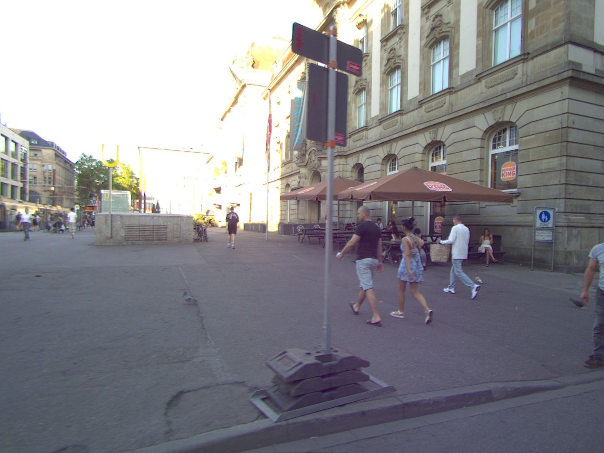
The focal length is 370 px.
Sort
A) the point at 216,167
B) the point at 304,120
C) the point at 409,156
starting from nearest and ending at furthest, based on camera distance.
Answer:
the point at 304,120 < the point at 409,156 < the point at 216,167

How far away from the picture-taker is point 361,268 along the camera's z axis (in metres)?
5.55

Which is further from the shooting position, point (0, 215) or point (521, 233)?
point (0, 215)

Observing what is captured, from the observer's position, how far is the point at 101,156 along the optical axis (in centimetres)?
1717

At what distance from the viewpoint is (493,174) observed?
16181 millimetres

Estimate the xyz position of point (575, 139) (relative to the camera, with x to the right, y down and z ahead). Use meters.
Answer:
(9.49, -2.92, 12.74)

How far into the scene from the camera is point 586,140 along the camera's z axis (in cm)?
1291

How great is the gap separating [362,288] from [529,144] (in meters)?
11.4

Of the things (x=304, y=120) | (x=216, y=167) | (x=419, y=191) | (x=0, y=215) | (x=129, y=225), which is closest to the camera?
(x=304, y=120)

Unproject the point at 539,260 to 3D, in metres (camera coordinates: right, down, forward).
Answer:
(8.27, 1.13, 12.79)

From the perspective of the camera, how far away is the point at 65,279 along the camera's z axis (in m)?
7.78

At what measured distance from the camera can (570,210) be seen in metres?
12.6

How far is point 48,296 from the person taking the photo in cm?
623

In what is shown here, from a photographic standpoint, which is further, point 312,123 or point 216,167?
point 216,167

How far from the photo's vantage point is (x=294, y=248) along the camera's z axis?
15.5 metres

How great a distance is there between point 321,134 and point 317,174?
28357 millimetres

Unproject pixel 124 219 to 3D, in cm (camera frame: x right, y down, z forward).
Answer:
(-838, -30, 1770)

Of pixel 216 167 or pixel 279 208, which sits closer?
pixel 279 208

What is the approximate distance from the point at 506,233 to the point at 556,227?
6.36 ft

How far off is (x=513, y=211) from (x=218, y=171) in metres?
48.2

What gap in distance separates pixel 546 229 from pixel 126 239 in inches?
683

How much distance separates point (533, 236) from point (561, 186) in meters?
1.92

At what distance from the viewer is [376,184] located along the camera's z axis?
1220cm
